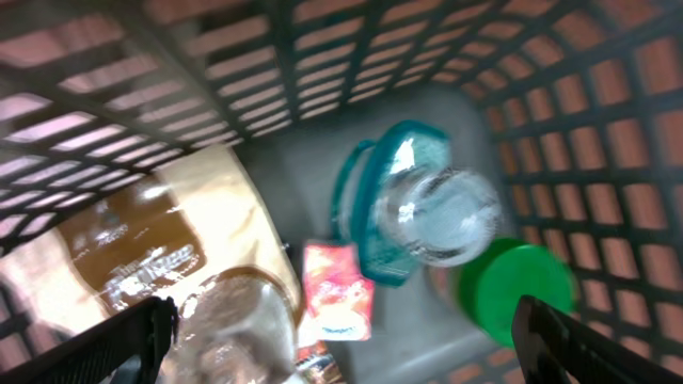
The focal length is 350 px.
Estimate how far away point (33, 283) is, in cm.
20.4
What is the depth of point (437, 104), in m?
0.281
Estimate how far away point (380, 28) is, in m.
0.144
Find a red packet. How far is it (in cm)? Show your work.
Location: (339, 291)
Edge pixels: (336, 340), (340, 245)
Size in the image = sqrt((340 - 336)^2 + (340 - 245)^2) = 95 px
Real size: about 7.1 cm
Depth = focal length * real size / size in the image = 350 * 7.1 / 95 = 26.2 cm
